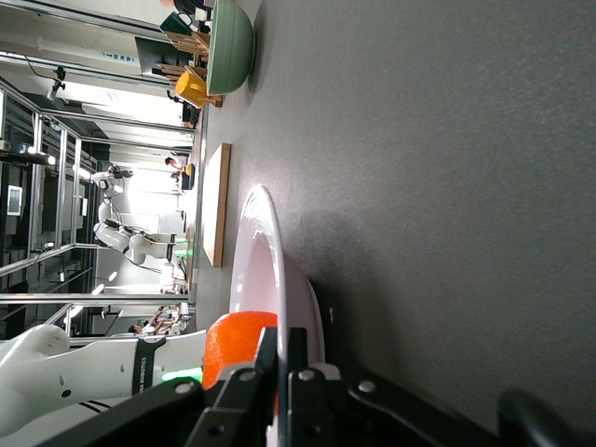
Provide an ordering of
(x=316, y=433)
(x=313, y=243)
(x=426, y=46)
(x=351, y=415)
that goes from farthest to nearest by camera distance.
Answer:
(x=313, y=243) → (x=426, y=46) → (x=351, y=415) → (x=316, y=433)

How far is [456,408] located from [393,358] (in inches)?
1.37

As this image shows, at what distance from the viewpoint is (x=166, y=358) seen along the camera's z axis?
2.363ft

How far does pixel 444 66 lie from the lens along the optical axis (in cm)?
12.6

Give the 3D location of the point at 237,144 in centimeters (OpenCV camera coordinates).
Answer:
(-10.3, -13.0, 58.6)

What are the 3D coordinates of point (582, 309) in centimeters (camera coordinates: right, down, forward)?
(6.1, 1.9, 7.8)

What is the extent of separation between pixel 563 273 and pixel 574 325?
0.012m

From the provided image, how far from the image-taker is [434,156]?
0.128m

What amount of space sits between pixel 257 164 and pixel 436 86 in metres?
0.315

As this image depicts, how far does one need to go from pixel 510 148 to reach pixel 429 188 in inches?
1.36

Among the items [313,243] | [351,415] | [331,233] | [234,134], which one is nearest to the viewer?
[351,415]

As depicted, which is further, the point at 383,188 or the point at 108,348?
the point at 108,348

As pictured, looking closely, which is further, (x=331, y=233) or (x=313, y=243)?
(x=313, y=243)

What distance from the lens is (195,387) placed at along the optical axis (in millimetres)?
114

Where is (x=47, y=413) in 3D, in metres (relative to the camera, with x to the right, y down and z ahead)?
(-0.442, 0.328, 0.623)

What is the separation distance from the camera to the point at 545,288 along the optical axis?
86 millimetres

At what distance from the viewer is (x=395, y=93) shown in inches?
6.08

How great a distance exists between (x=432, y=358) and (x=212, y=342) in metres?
0.129

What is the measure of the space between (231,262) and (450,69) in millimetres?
494

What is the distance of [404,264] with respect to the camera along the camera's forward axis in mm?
141

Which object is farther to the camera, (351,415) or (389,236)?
(389,236)

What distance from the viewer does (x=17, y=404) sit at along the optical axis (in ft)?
1.912

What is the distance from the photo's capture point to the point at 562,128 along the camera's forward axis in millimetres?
85
